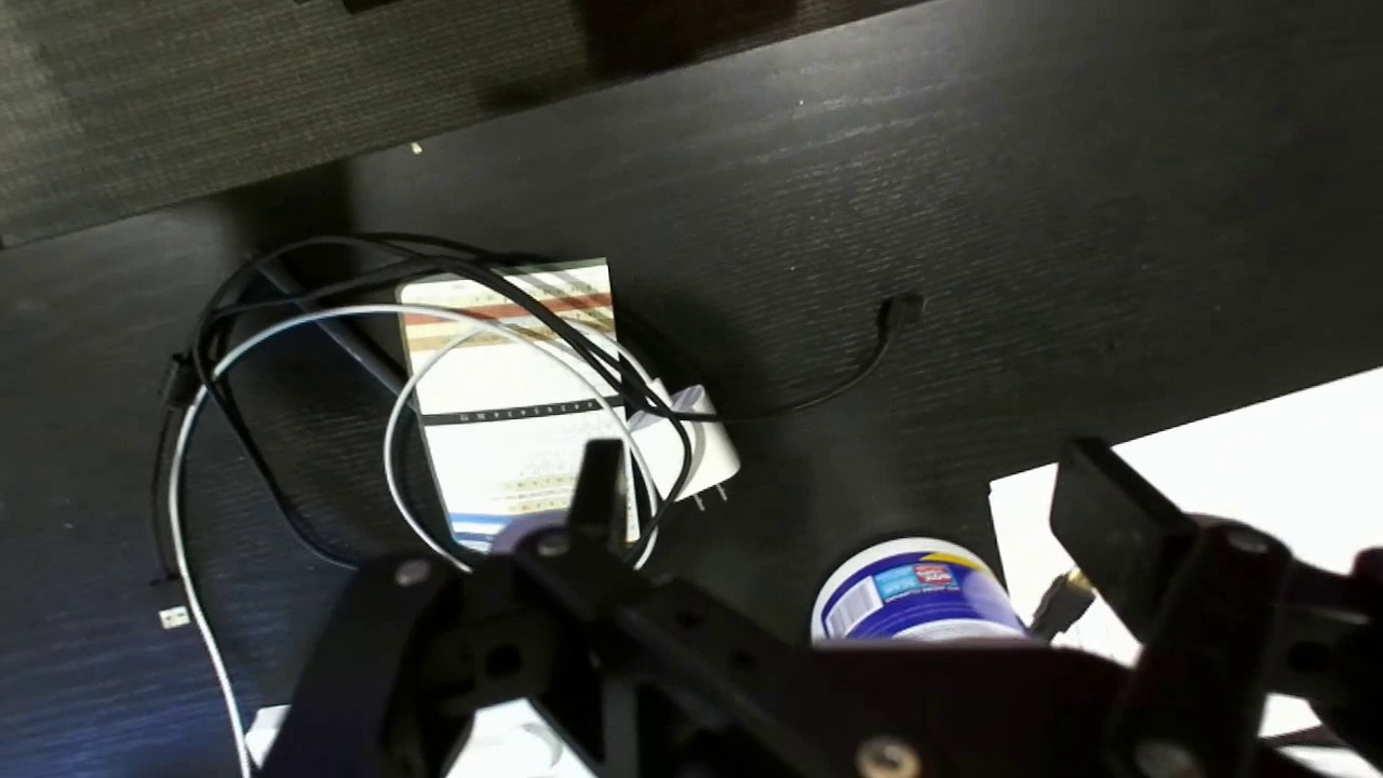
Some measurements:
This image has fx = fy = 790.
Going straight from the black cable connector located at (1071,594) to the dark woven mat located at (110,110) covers 1246mm.
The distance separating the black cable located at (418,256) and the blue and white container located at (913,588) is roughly 279mm.
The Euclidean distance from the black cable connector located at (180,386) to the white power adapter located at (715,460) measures 259mm.
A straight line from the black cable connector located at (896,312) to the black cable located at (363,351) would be 257mm long.
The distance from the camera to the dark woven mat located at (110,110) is 1043mm.
